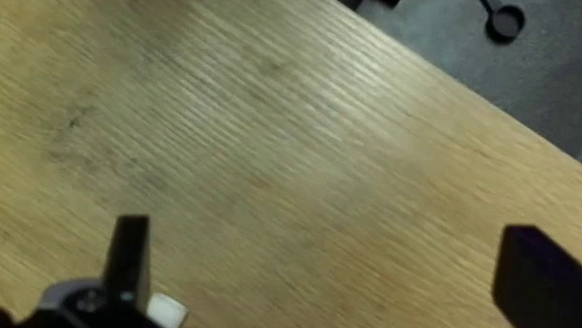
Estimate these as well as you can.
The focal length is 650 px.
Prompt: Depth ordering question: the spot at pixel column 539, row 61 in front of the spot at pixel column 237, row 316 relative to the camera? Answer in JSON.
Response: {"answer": false}

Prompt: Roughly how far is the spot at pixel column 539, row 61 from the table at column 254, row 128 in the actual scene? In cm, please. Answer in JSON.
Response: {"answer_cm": 22.6}

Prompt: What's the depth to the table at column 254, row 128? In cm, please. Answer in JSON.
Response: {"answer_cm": 32.4}

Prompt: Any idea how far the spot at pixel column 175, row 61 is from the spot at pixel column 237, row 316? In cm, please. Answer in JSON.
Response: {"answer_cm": 13.0}

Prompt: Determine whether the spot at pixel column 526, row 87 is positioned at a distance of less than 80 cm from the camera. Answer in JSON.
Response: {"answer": true}

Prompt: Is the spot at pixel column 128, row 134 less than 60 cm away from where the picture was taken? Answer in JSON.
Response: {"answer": true}

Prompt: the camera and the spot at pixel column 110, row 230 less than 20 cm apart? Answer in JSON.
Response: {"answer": false}

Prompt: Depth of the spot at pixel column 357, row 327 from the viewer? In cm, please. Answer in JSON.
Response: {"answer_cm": 31.9}

